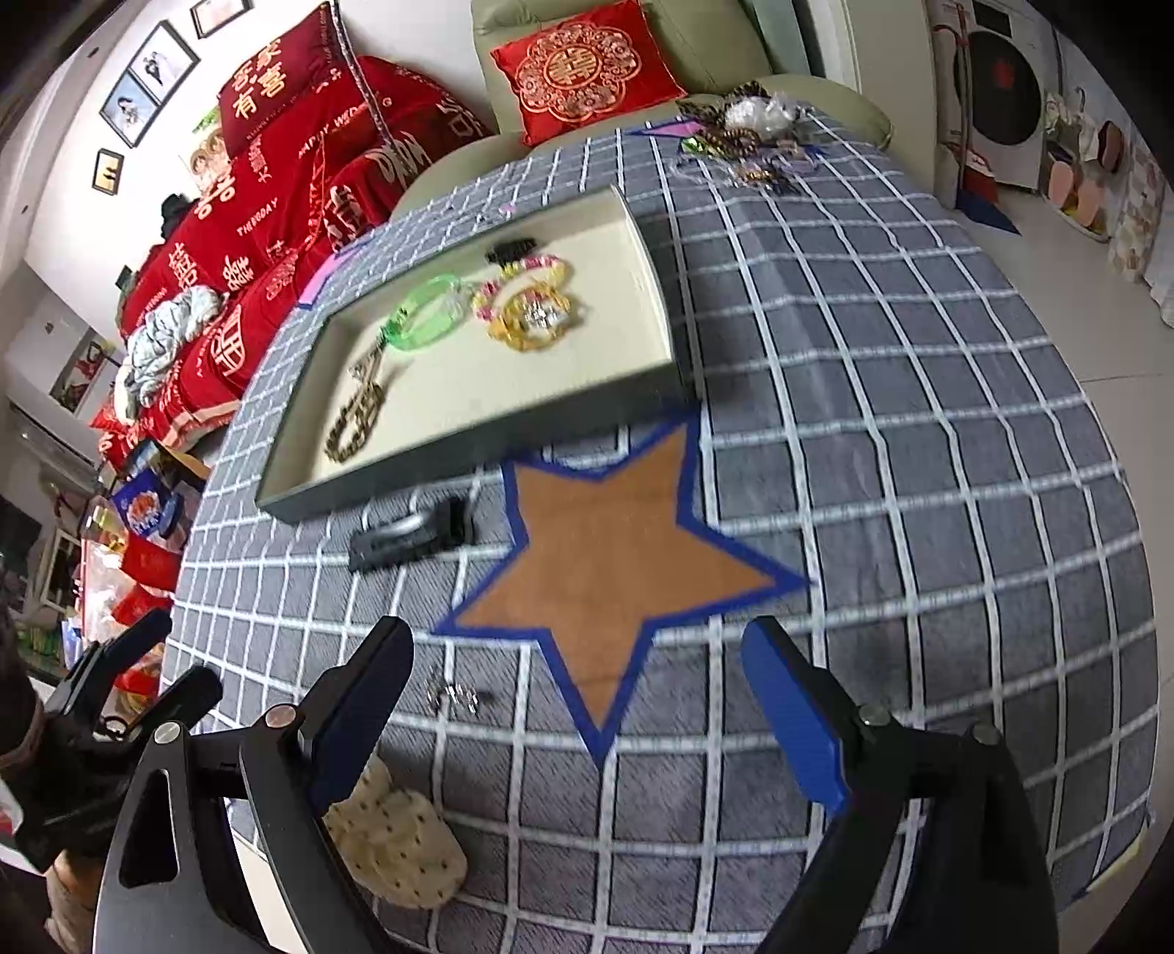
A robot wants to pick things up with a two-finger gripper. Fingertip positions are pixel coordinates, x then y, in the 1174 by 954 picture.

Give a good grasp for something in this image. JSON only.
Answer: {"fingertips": [[327, 426], [392, 417]]}

